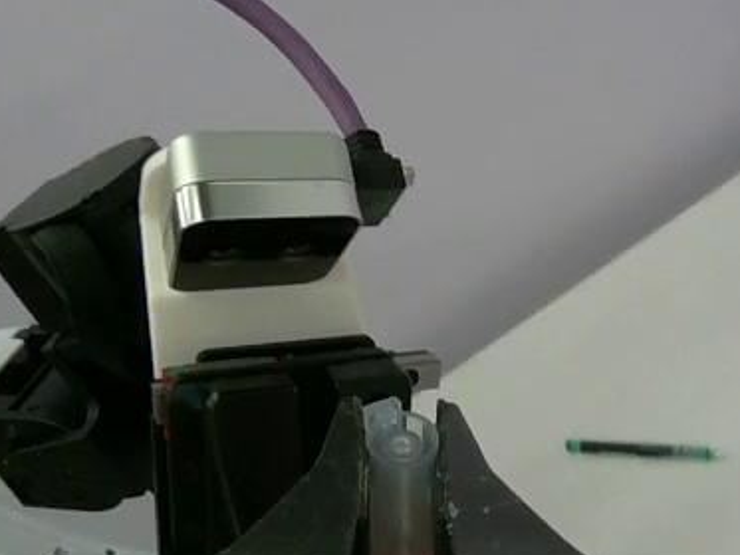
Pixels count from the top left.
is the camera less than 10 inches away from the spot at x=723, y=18 no
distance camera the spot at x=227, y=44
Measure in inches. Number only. 25.8
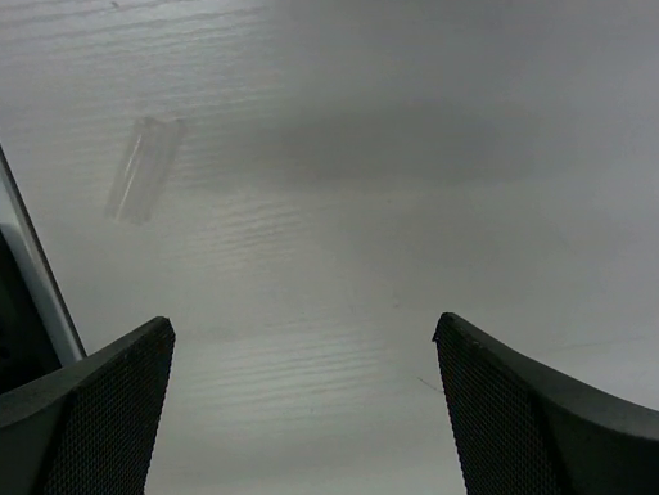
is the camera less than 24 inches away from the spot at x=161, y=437 yes
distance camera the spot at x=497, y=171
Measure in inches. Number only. 7.7
